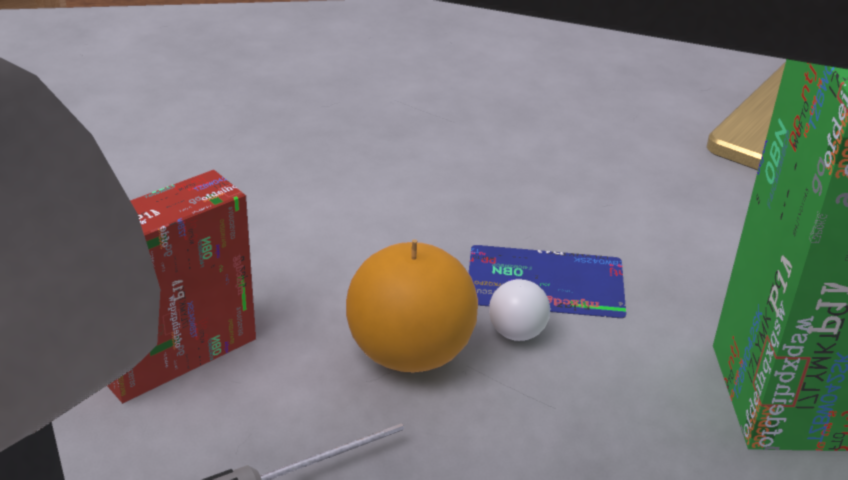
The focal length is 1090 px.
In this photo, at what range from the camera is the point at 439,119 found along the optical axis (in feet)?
2.44

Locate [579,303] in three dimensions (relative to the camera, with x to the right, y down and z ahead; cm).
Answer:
(8.4, 3.4, 58.6)

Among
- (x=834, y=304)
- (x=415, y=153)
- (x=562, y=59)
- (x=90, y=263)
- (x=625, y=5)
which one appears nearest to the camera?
(x=625, y=5)

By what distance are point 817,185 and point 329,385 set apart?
243mm

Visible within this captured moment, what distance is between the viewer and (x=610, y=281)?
23.73 inches

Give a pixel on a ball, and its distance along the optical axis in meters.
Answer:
(519, 310), 0.541 meters

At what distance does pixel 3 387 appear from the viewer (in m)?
0.25

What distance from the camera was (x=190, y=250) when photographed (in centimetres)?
49.5

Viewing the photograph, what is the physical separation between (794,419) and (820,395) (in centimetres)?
1.7

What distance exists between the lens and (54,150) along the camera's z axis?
0.26 m

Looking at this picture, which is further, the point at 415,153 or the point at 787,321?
the point at 415,153

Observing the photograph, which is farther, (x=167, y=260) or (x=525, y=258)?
(x=525, y=258)

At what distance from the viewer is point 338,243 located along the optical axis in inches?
24.54

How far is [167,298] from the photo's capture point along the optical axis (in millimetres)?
499

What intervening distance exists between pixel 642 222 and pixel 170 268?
0.29 meters

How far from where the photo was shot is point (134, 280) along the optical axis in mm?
271

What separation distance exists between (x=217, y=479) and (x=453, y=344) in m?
0.13

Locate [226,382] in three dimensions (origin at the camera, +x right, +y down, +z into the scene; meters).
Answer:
(-0.096, 0.069, 0.528)
